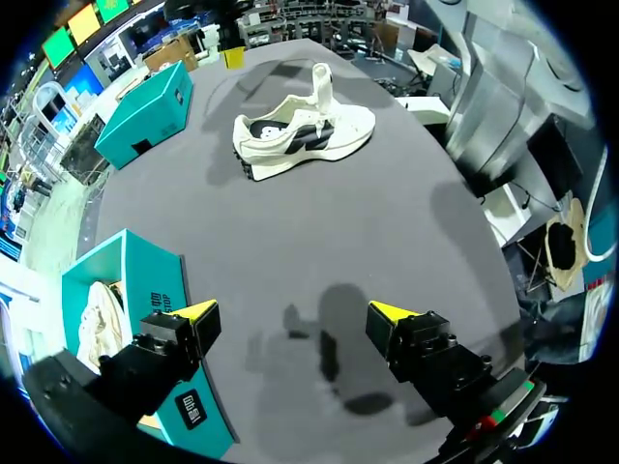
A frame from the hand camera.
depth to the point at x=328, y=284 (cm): 30
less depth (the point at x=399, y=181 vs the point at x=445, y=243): point at x=445, y=243
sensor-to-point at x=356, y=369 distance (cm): 25
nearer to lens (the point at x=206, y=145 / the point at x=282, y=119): point at x=282, y=119
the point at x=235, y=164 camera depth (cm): 40
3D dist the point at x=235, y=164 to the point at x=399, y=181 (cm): 33
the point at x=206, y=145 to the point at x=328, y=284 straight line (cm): 42
